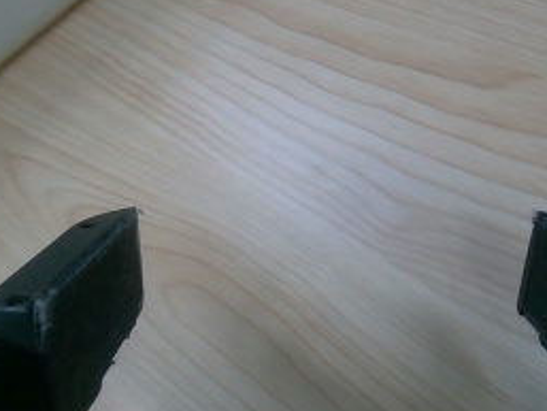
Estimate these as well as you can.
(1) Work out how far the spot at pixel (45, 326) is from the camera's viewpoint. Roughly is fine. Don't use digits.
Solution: Six centimetres.
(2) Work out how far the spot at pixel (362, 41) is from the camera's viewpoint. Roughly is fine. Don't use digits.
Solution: Eighteen centimetres.
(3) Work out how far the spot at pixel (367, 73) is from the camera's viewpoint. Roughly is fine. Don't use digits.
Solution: Seventeen centimetres.
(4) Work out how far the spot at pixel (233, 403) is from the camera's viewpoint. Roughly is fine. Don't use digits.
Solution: Twelve centimetres.
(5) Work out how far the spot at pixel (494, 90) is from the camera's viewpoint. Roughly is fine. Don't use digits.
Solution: Sixteen centimetres.
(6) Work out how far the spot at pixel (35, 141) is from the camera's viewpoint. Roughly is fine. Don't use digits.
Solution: Nineteen centimetres.
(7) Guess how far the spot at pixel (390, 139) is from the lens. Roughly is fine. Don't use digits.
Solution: Sixteen centimetres.
